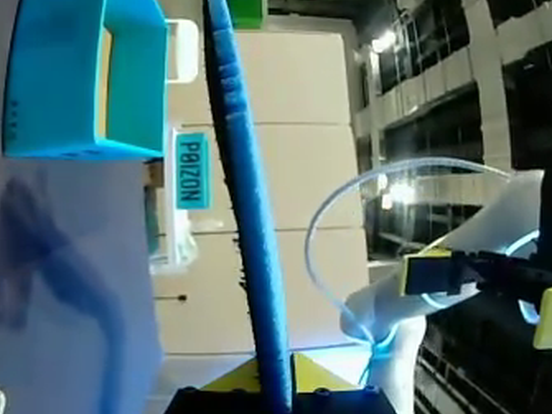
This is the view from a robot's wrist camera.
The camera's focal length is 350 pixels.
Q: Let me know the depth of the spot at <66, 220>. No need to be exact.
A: The spot at <66, 220> lies at roughly 0.5m from the camera.
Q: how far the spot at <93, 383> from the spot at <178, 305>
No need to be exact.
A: The distance separating the spot at <93, 383> and the spot at <178, 305> is roughly 1.7m.
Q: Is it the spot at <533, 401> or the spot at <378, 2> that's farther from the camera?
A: Checking the spot at <533, 401> against the spot at <378, 2>, the farther from the camera turns out to be the spot at <378, 2>.
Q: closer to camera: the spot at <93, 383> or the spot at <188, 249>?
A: Out of the spot at <93, 383> and the spot at <188, 249>, closest to the camera is the spot at <93, 383>.
